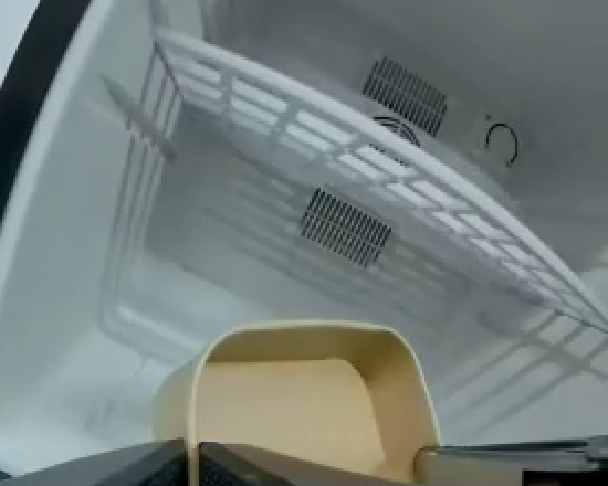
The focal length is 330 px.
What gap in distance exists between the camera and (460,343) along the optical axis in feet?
1.180

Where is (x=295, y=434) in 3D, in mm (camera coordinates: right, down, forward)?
(0, 94, 153)

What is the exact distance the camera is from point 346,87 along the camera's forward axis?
31.8 cm

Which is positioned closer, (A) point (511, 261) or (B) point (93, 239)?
(B) point (93, 239)

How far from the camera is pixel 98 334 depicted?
0.243m

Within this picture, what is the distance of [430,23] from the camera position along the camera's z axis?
291 mm

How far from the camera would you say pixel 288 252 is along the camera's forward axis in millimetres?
327

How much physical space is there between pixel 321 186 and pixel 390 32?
172mm

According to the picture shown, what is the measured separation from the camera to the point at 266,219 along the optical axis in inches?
12.48

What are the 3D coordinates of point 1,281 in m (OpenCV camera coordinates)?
(-0.112, 0.013, 0.091)

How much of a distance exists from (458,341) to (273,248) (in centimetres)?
22.8

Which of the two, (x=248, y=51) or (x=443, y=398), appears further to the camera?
(x=443, y=398)

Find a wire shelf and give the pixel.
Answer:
(379, 171)

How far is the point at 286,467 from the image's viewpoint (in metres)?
0.086

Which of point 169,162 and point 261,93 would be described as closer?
point 261,93

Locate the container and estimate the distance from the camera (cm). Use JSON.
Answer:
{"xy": [301, 409], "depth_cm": 15.8}

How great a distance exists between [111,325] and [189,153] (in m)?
0.178

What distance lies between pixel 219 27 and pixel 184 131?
9.6 centimetres

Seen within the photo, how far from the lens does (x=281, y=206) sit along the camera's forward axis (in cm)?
31.9
